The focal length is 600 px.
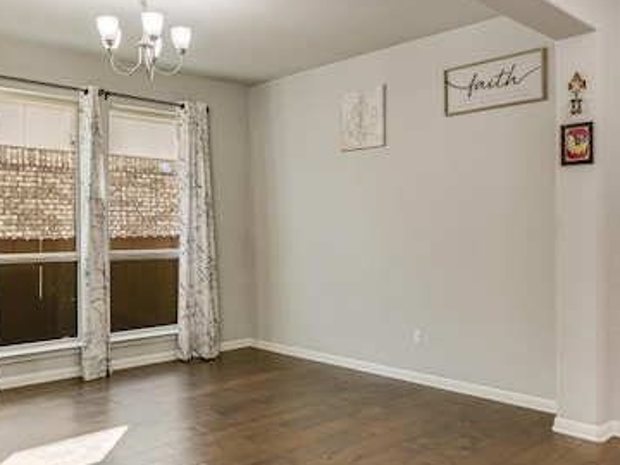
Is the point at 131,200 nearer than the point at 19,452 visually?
No

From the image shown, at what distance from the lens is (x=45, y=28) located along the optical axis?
15.1ft

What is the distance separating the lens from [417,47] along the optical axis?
4.80 meters

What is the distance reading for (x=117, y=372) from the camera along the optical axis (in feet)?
17.9

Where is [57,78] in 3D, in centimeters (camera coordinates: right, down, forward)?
(-213, -131, 520)

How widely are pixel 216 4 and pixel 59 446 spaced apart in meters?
2.94

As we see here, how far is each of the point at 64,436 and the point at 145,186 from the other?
2.73 metres

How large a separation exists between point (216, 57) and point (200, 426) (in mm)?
3130

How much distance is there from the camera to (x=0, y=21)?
4486 millimetres

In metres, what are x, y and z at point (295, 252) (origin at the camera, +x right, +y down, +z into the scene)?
(-0.14, 0.20, 6.00)

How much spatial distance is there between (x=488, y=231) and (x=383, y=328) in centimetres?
134

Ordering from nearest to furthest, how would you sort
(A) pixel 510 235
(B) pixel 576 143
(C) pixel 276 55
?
1. (B) pixel 576 143
2. (A) pixel 510 235
3. (C) pixel 276 55

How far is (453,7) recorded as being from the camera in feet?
13.1

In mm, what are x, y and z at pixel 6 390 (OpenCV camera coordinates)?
(-2412, 1256, 4933)

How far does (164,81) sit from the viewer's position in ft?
19.0

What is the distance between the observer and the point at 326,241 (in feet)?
18.6

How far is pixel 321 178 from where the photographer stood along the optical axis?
5703 millimetres

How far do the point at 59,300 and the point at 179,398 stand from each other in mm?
1651

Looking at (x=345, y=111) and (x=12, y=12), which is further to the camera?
(x=345, y=111)

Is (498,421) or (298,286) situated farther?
(298,286)

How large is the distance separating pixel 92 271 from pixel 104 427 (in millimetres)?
1732

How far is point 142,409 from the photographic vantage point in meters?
4.32

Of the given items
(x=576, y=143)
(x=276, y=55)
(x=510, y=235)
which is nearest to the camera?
(x=576, y=143)
